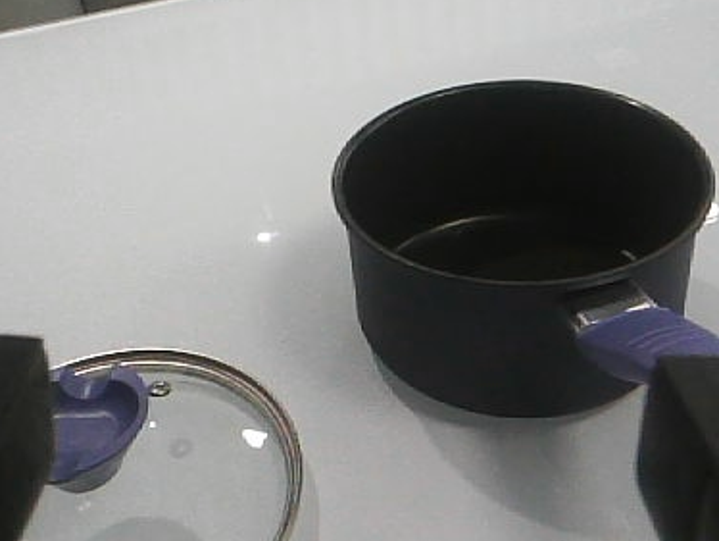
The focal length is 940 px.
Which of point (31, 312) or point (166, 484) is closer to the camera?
point (166, 484)

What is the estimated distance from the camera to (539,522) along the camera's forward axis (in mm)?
389

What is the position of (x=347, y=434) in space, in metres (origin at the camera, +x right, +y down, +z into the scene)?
(-0.006, 0.073, 0.434)

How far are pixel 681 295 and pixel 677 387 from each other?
337 mm

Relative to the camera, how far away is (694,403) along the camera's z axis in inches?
3.73

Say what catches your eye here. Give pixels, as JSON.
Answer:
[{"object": "glass lid", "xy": [150, 511]}]

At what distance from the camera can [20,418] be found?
9.2cm

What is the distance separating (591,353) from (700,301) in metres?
0.15

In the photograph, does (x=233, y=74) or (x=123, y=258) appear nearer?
(x=123, y=258)

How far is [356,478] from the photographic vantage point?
414 mm

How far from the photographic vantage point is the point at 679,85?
65.2 cm

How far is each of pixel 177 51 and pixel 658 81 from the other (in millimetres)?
381

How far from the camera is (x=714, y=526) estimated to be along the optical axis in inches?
3.47

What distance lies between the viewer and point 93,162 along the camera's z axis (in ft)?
2.10

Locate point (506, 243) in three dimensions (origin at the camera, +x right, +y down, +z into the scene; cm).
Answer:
(8.1, -1.5, 52.2)

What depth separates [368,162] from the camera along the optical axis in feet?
1.55

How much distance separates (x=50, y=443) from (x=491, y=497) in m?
0.32
